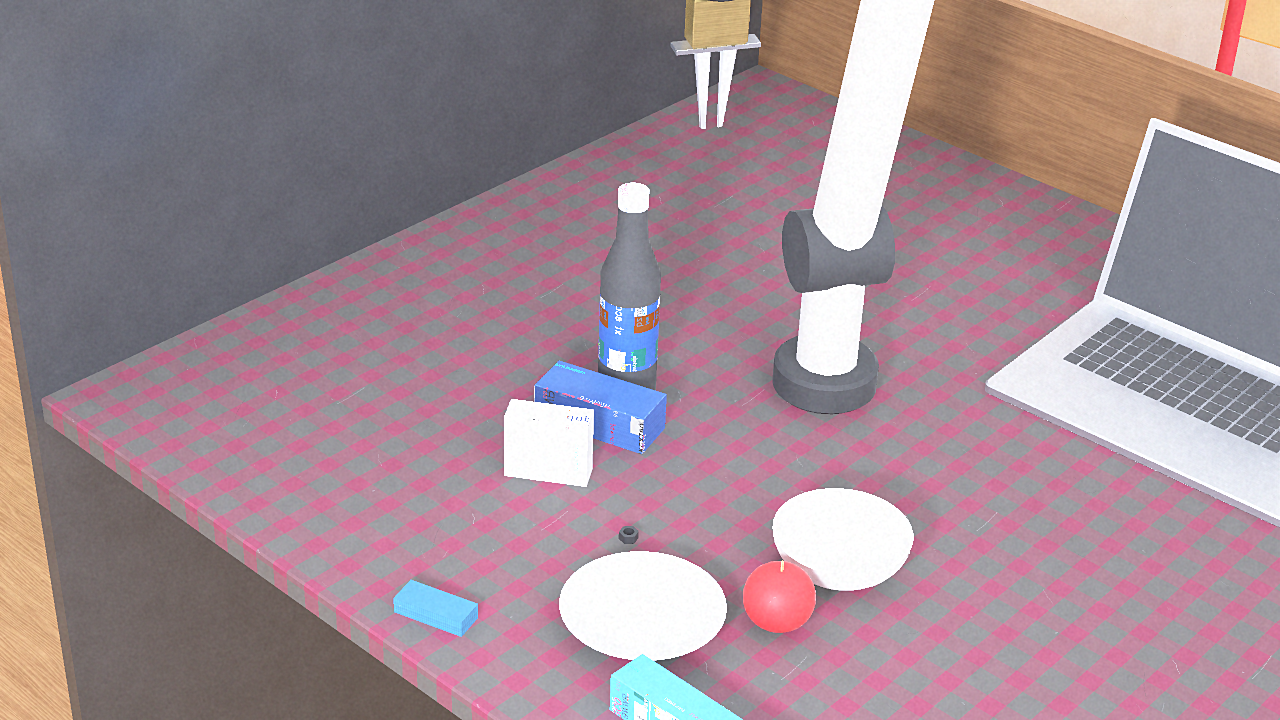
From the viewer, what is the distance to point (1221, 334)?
86.69 inches

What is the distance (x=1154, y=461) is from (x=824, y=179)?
0.431m

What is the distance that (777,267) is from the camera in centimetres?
234.3

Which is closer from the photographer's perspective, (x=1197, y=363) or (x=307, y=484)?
(x=307, y=484)

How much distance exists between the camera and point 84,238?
2041 millimetres

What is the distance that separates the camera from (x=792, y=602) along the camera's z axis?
1789 mm

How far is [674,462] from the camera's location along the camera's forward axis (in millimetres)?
2028

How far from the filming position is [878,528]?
192.2 cm

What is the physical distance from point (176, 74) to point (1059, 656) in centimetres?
100.9

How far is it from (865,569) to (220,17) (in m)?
0.832

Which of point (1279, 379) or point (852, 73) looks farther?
point (1279, 379)

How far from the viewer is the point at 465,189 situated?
2.438 metres

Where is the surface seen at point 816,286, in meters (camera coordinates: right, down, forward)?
(0.172, -0.072, 2.029)

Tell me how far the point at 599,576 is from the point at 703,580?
0.093 meters

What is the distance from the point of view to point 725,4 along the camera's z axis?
231.8 centimetres

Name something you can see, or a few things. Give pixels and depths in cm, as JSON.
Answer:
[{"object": "laptop", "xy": [1177, 327], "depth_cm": 223.2}, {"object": "box", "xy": [610, 402], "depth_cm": 203.5}]

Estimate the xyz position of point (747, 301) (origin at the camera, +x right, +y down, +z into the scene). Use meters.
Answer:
(0.118, -0.064, 2.280)

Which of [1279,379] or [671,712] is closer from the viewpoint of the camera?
[671,712]
